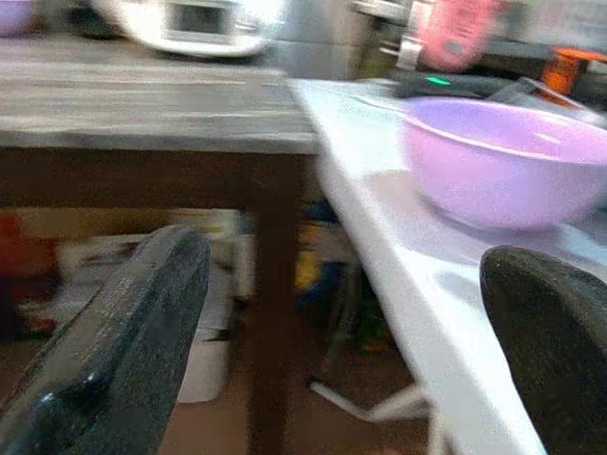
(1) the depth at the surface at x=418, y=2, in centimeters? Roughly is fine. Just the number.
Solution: 70
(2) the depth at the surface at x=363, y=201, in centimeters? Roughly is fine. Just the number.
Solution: 33
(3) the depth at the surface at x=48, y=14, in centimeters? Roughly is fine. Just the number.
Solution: 88
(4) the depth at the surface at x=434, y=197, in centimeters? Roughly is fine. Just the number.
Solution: 29
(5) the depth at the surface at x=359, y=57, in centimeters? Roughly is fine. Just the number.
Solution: 95
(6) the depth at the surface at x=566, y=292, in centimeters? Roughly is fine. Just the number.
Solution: 7
